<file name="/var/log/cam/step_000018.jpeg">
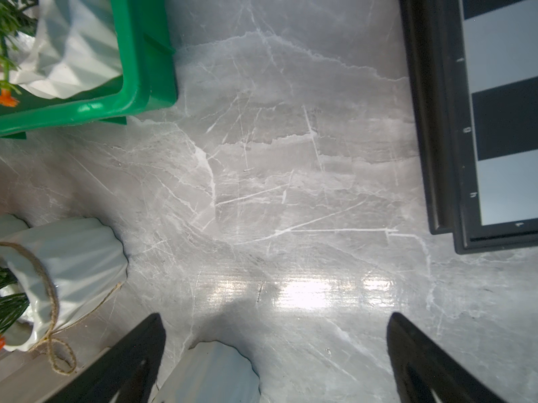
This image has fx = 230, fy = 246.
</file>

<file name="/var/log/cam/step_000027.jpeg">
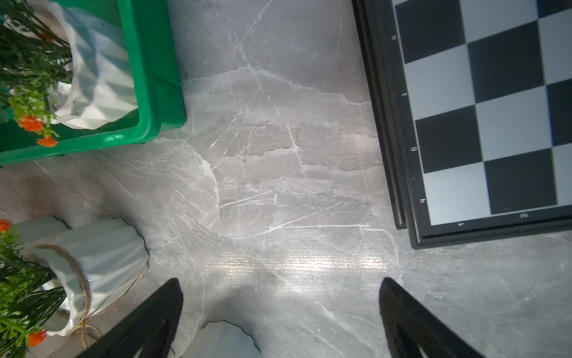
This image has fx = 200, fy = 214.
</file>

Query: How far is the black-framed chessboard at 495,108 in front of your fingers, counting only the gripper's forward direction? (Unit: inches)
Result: 2.8
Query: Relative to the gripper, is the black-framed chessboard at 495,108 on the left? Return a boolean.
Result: False
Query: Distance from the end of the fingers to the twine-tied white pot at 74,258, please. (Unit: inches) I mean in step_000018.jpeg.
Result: 8.0
